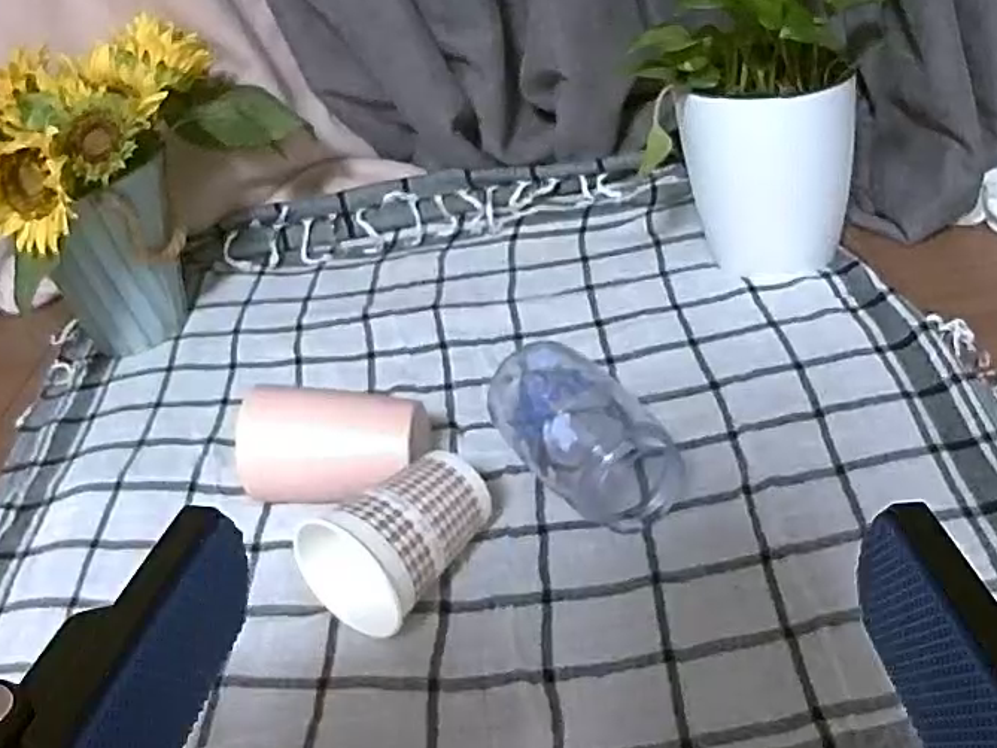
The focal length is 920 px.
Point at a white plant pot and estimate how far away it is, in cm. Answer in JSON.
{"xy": [765, 164], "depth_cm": 64.6}
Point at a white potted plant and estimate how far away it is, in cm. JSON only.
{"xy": [757, 63], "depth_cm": 65.9}
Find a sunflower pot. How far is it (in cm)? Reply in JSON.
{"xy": [119, 264], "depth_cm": 70.6}
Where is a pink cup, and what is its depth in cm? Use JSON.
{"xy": [310, 446], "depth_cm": 51.6}
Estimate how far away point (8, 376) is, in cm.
75.9
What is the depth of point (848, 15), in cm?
68.7
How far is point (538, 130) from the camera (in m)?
0.843
